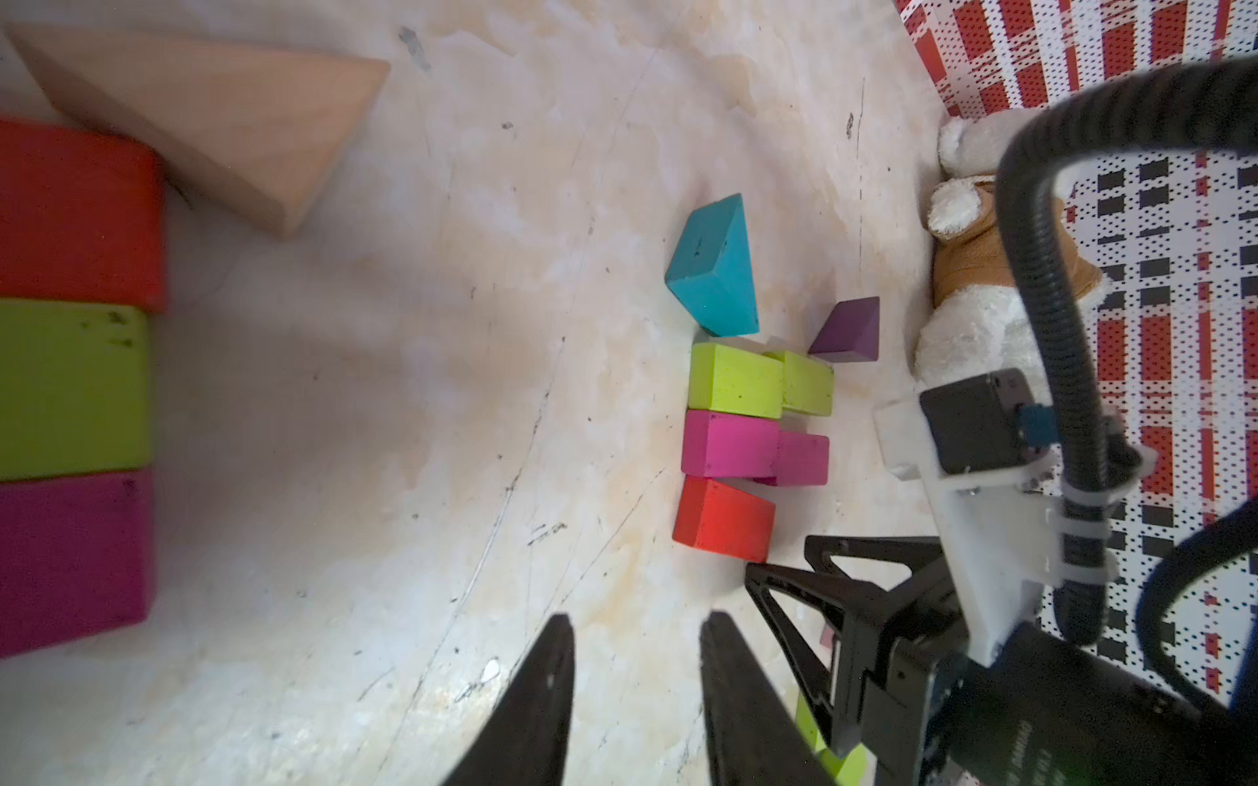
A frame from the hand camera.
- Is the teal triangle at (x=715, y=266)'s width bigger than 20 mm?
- yep
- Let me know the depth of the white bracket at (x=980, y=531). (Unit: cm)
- Looks like 16.0 cm.
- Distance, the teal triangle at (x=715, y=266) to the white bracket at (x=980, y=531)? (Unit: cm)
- I get 13.4 cm.
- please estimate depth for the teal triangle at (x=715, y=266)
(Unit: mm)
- Depth: 181 mm.
